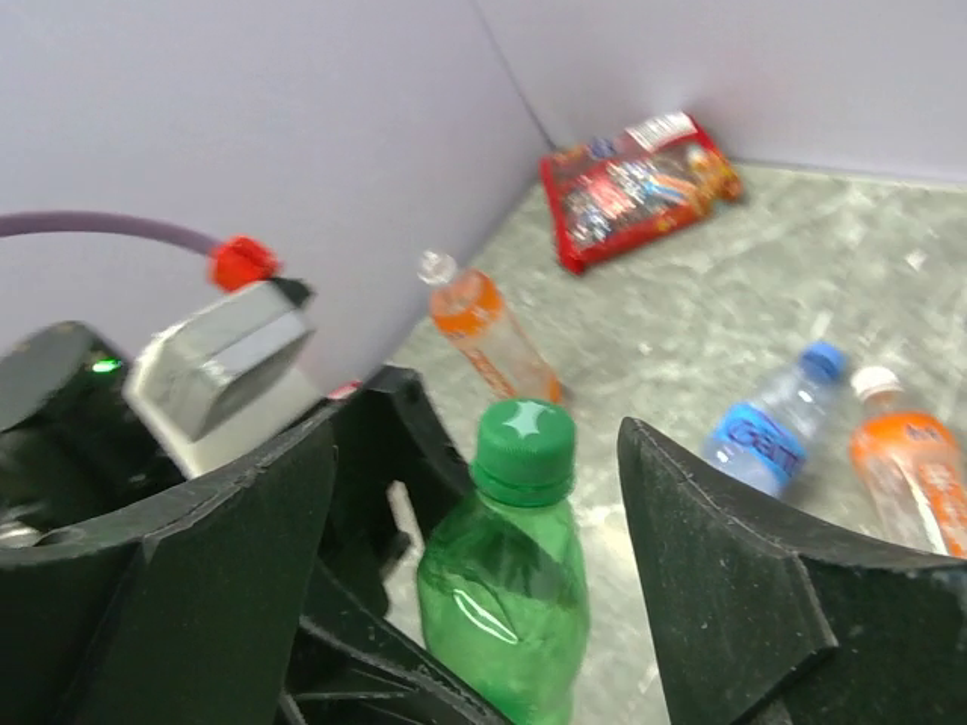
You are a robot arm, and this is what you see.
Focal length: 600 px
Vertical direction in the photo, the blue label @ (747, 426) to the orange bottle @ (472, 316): up.
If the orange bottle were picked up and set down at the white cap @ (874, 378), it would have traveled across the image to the right.
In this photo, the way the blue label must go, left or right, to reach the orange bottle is left.
